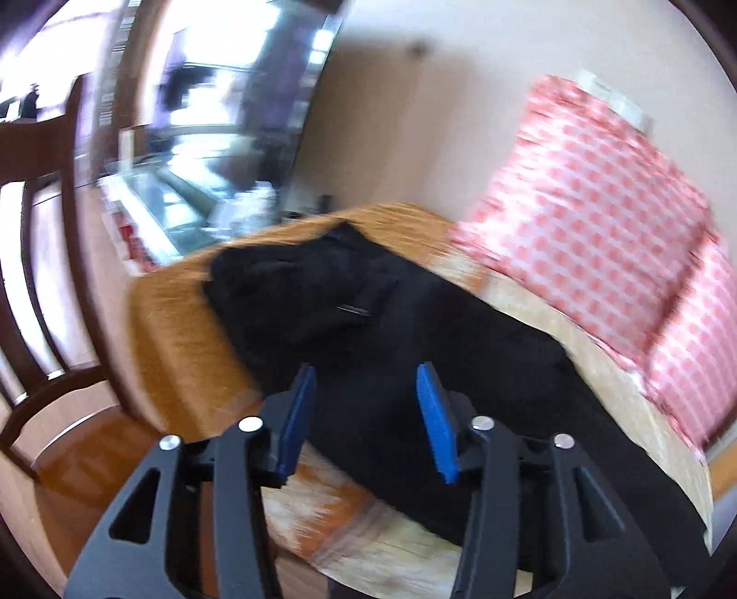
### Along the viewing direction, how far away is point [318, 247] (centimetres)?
29.5 cm.

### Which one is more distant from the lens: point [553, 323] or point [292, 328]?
Point [553, 323].

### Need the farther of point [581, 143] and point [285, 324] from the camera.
Point [581, 143].

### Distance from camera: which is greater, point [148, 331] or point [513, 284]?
Point [513, 284].

